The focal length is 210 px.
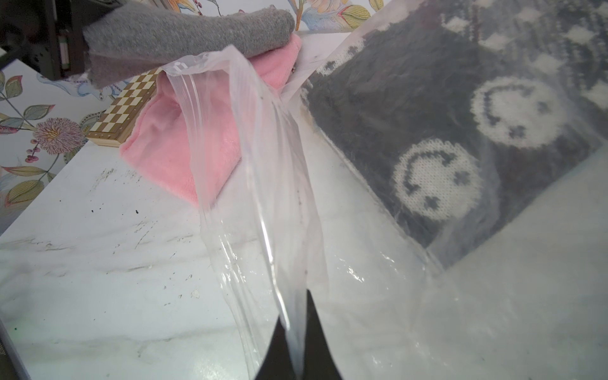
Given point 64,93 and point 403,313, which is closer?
point 403,313

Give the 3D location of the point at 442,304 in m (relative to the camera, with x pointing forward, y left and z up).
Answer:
(0.198, -0.136, -0.106)

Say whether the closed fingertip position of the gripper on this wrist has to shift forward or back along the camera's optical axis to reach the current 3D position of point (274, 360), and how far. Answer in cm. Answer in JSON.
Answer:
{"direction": "back", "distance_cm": 3.5}

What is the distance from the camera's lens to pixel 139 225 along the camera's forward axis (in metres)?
0.354

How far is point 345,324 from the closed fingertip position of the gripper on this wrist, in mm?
150

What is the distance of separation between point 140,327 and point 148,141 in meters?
0.263

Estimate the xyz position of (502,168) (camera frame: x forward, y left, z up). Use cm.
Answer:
(15.0, -14.5, 0.9)

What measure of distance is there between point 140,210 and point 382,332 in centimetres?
40.1

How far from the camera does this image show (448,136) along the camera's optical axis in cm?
16.2

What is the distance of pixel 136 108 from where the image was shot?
487mm

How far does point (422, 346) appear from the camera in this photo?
0.189 meters

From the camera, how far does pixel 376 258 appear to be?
230mm

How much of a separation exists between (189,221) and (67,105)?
529 mm

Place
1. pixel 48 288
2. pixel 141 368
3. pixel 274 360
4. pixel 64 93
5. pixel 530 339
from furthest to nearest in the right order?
pixel 64 93 → pixel 48 288 → pixel 141 368 → pixel 530 339 → pixel 274 360

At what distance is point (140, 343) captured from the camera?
10.27 inches

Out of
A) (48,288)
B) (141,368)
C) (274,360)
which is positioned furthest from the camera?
(48,288)

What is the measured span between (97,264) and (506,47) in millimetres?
568

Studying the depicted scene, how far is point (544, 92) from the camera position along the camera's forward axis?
0.158 meters

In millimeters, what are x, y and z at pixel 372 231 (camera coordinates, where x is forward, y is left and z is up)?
(245, -87, -52)

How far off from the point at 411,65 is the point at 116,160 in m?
0.571

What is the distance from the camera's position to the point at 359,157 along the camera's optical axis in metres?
0.189

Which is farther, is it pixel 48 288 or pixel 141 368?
pixel 48 288

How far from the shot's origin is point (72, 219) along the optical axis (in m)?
0.409

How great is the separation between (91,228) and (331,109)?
18.13 inches

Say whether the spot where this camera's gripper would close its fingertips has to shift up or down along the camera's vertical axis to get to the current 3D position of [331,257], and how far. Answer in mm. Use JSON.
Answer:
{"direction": "down", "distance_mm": 30}

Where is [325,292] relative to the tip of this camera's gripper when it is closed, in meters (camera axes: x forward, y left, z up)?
(0.135, -0.030, -0.060)
